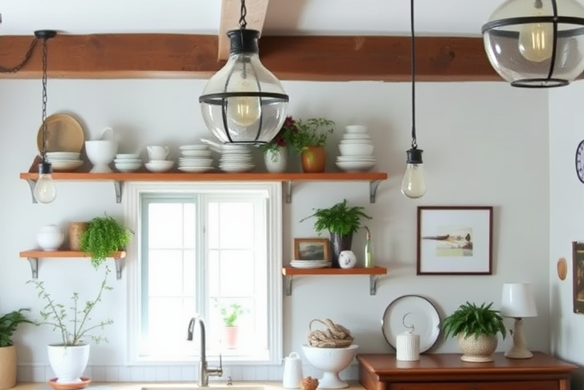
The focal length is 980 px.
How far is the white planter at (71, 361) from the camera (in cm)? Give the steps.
Opposite edges: (47, 354), (89, 354)
Real span ~ 21.1 cm
Apparent span = 89 - 47 = 42 px
Depth = focal length * real span / apparent span = 980 * 21.1 / 42 = 492.3 cm
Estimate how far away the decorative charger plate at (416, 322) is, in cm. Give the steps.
Opposite edges: (381, 323), (441, 323)
Real span ~ 31.5 cm
Apparent span = 441 - 381 = 60 px
Depth = focal length * real span / apparent span = 980 * 31.5 / 60 = 514.5 cm
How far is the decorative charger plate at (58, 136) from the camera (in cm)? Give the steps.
Opposite edges: (37, 133), (85, 133)
Real span ~ 25.1 cm
Apparent span = 85 - 37 = 48 px
Depth = focal length * real span / apparent span = 980 * 25.1 / 48 = 512.5 cm
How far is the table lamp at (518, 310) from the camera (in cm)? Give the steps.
Opposite edges: (518, 282), (518, 359)
Real span ~ 38.1 cm
Apparent span = 359 - 282 = 77 px
Depth = focal length * real span / apparent span = 980 * 38.1 / 77 = 484.9 cm
